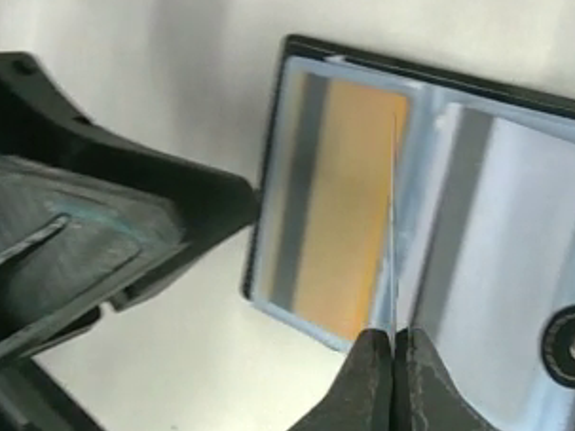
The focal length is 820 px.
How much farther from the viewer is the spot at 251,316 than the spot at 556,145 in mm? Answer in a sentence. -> The depth offset of the spot at 251,316 relative to the spot at 556,145 is 113 mm.
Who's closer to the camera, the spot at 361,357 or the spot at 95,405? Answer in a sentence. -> Looking at the spot at 361,357 and the spot at 95,405, what sits nearer the lens is the spot at 361,357.
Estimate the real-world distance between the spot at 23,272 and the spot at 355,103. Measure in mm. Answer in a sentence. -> A string stretched from the spot at 23,272 to the spot at 355,103 would measure 115 mm.
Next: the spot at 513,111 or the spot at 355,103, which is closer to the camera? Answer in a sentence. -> When the spot at 513,111 and the spot at 355,103 are compared by distance to the camera, the closer is the spot at 513,111.
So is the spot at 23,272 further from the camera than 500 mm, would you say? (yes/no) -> No
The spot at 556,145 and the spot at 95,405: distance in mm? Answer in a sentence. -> Between the spot at 556,145 and the spot at 95,405, the distance is 292 mm.
